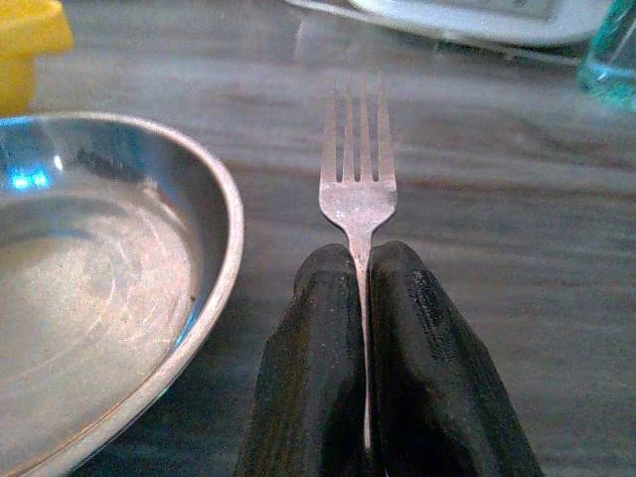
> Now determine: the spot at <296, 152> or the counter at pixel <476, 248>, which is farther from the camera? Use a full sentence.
Checking the spot at <296, 152> against the counter at pixel <476, 248>, the farther from the camera turns out to be the spot at <296, 152>.
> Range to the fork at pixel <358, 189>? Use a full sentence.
In camera coordinates, the fork at pixel <358, 189> has a depth of 4.7 inches.
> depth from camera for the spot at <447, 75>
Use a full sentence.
The z-distance from the camera to the spot at <447, 75> is 11.8 inches.
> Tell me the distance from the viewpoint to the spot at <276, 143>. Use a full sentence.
From where the picture was taken, the spot at <276, 143> is about 8.8 inches away.
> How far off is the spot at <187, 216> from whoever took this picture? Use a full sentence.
The distance between the camera and the spot at <187, 216> comes out to 6.3 inches.
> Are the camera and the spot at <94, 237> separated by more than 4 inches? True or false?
True
